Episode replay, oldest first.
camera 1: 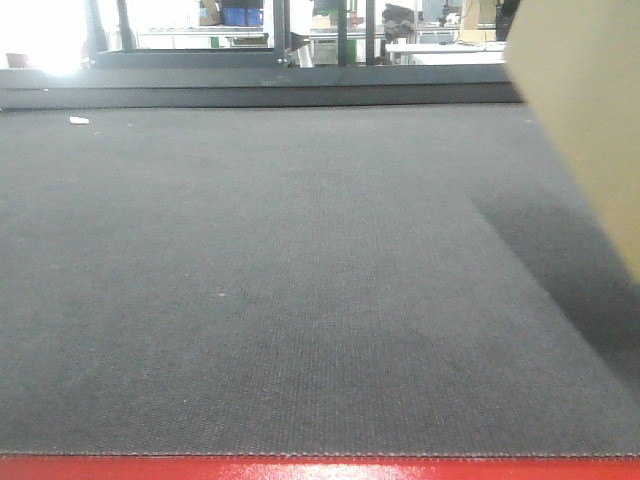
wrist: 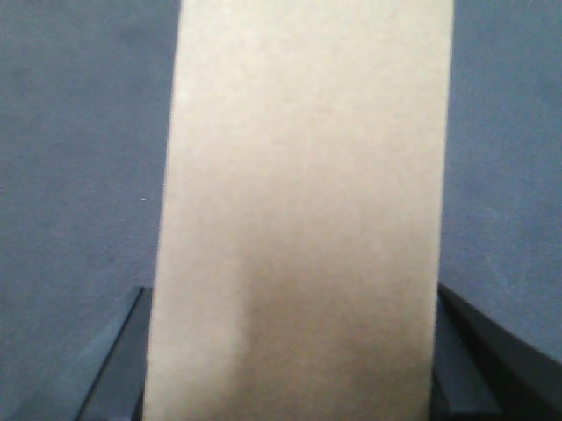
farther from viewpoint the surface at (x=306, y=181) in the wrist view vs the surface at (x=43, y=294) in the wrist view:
The surface at (x=43, y=294) in the wrist view.
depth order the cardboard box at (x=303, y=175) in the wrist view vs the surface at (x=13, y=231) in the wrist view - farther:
The surface at (x=13, y=231) in the wrist view.
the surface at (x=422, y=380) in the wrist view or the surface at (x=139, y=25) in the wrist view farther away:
The surface at (x=139, y=25) in the wrist view.
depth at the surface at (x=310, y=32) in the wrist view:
0.081m.
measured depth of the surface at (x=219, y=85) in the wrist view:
0.081m.
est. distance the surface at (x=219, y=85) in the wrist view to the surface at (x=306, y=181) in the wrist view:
0.024m.
